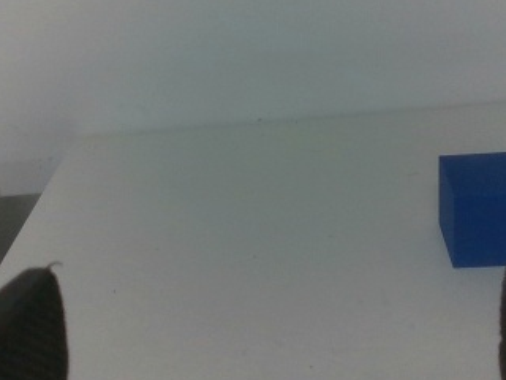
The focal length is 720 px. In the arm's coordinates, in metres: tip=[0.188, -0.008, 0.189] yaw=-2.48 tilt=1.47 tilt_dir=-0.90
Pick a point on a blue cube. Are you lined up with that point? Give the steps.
Blue cube: at (492, 208)
Spot straight below the gripper: below the picture
Offset right in the picture ~ 0.118 m
Offset up in the picture ~ 0.244 m
Picture right, in the arm's axes = (cos(yaw), sin(yaw)) = (cos(-2.48), sin(-2.48)) = (-0.789, -0.614)
Picture up, in the arm's axes = (-sin(yaw), cos(yaw)) = (0.614, -0.789)
Move = offset right * picture right + offset up * picture up = 0.118 * (-0.789, -0.614) + 0.244 * (0.614, -0.789) = (0.057, -0.265) m
Goal = tip + move = (0.188, -0.008) + (0.057, -0.265) = (0.245, -0.273) m
Distance to move = sqrt(0.057**2 + (-0.265)**2) = 0.271 m
Lined up (within 0.02 m)? 0.271 >= 0.02, so no
